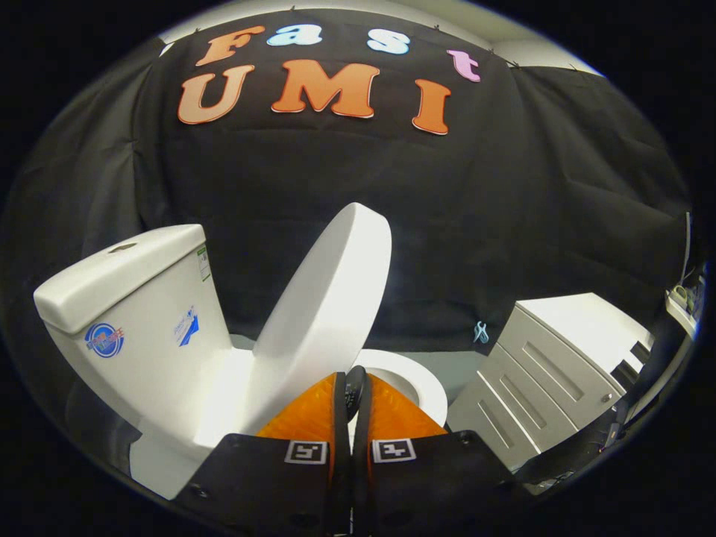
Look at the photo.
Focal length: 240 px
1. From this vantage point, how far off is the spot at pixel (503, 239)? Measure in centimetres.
110.1 centimetres
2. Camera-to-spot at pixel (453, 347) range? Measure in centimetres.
140.8 centimetres
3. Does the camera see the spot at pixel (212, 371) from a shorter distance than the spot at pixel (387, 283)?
yes
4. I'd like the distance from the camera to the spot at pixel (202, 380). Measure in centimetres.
34.1 centimetres
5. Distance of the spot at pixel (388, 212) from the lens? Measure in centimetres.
97.5 centimetres
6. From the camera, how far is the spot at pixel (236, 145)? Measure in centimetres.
75.0 centimetres
